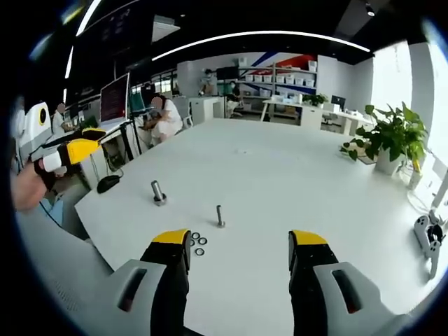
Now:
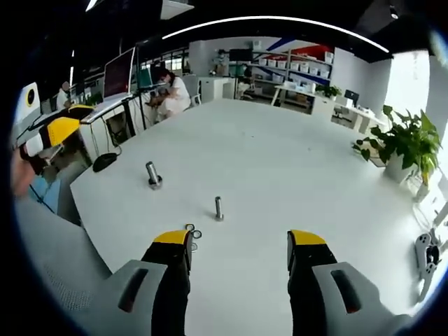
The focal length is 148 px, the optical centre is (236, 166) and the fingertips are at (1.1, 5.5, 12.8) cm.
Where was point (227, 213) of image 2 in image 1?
[228, 221]
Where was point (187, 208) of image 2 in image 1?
[190, 219]
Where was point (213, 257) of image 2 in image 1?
[219, 260]
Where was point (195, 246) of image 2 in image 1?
[201, 251]
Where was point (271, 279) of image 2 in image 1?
[271, 280]
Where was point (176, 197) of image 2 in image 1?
[180, 210]
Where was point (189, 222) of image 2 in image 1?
[194, 231]
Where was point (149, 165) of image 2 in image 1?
[154, 184]
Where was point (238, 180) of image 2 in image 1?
[235, 191]
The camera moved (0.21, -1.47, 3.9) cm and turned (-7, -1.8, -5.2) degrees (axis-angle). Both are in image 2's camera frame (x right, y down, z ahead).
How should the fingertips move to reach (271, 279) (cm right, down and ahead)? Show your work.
Match in image 1: (271, 280)
Lens distortion: too large to triangulate
Estimated depth ≈ 18.0 cm
Right of the camera ≈ 5.6 cm
Down from the camera ≈ 18.2 cm
From the fingertips = (right, down, depth) - fingertips = (5.6, 18.2, 18.0) - (1.1, 5.5, 12.8) = (4.5, 12.7, 5.2) cm
If I closed now, would that point be between the fingertips? no
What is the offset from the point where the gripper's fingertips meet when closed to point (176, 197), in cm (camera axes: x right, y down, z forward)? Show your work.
Match in image 1: (180, 210)
Lens distortion: too large to triangulate
Estimated depth ≈ 31.3 cm
Right of the camera ≈ -13.7 cm
Down from the camera ≈ 7.1 cm
From the fingertips = (right, down, depth) - fingertips = (-13.7, 7.1, 31.3) - (1.1, 5.5, 12.8) = (-14.8, 1.6, 18.5) cm
If I closed now, would that point be between the fingertips? no
